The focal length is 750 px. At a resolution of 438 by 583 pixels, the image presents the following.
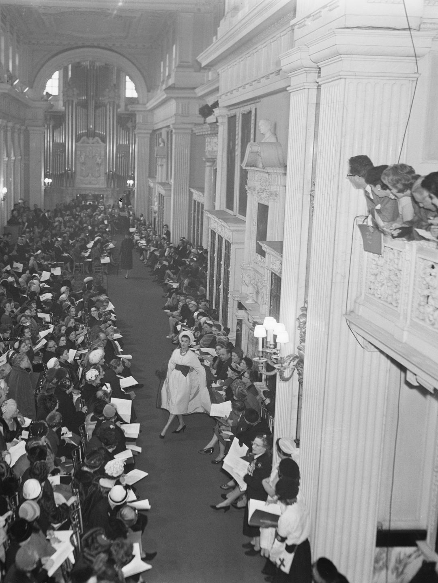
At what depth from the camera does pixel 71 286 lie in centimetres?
2036

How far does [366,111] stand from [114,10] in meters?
24.7

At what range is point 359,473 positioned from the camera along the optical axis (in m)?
7.22

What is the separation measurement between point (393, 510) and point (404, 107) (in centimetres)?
405

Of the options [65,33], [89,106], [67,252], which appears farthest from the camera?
[89,106]

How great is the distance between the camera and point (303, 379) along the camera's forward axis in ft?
25.6

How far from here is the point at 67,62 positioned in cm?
4038

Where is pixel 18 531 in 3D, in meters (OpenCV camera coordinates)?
(-1.73, 2.08, 6.46)

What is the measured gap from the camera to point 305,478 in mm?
7766

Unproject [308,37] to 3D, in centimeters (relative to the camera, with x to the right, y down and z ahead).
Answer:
(86, -243, 718)

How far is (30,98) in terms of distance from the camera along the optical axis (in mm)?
39781

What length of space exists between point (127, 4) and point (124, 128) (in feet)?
70.7

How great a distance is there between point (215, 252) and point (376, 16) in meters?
12.4

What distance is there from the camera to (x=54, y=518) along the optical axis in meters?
7.43

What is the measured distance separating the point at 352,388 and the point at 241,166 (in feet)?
33.0

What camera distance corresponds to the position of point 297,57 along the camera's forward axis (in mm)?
7957

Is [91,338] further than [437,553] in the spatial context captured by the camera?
Yes

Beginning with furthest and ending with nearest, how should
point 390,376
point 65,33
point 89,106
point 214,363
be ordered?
1. point 89,106
2. point 65,33
3. point 214,363
4. point 390,376

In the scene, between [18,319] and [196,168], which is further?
[196,168]

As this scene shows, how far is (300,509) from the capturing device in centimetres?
706

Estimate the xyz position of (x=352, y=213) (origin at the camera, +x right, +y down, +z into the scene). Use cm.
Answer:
(122, -71, 681)

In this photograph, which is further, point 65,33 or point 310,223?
point 65,33

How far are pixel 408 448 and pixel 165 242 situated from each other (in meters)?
21.1
